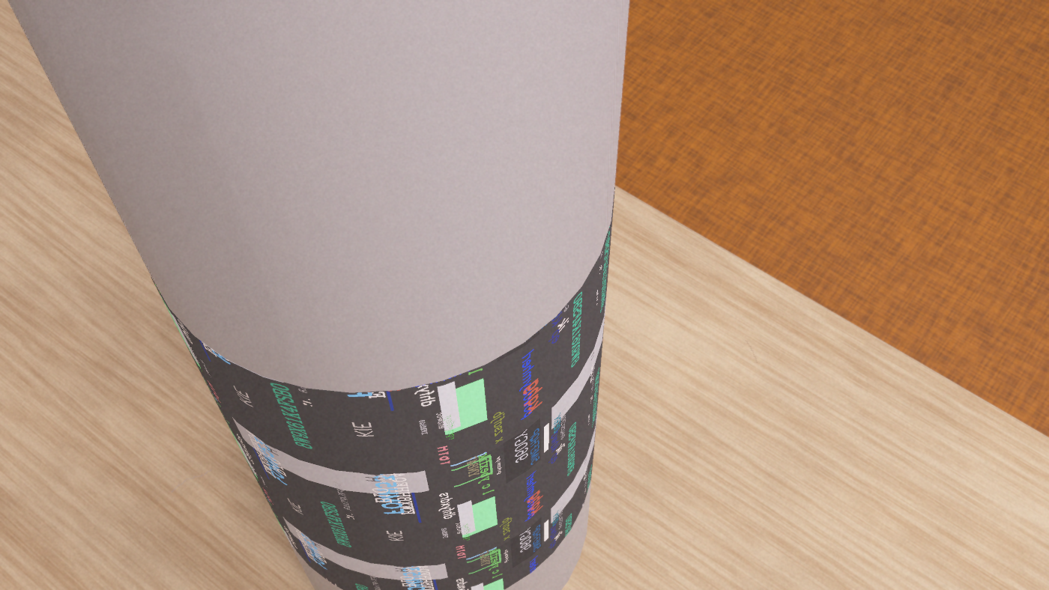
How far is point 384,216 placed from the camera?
152mm

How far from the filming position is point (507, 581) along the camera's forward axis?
0.29 metres

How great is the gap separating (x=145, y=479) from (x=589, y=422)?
0.527 feet

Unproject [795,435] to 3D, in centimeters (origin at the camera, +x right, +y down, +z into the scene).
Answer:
(8.4, 4.3, 35.6)

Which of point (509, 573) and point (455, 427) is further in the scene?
point (509, 573)

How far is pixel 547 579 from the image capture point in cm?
30.8

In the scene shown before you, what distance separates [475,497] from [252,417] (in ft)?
0.16

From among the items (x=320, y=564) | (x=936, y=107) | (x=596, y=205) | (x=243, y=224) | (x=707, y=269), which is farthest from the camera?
(x=936, y=107)

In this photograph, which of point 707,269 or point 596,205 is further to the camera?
point 707,269

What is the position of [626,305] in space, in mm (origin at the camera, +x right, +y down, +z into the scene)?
(34, 3, 383)

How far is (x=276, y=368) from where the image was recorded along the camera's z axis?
0.19 m

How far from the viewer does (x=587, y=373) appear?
23.7 cm

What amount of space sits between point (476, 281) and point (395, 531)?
9.1 cm

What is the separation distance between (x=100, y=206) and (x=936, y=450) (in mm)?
294

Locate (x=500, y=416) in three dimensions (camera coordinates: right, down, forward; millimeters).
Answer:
(-4, 22, 212)

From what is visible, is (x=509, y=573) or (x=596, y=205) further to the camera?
(x=509, y=573)

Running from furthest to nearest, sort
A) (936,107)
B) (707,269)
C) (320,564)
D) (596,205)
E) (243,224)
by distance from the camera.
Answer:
(936,107), (707,269), (320,564), (596,205), (243,224)

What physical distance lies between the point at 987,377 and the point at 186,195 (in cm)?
101.8

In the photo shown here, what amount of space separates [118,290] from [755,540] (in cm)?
22.4

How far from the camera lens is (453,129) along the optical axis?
0.468 feet

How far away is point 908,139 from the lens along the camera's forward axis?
1.21 meters

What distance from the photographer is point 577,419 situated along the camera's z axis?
24.7 cm

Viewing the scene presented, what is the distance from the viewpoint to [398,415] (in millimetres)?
199
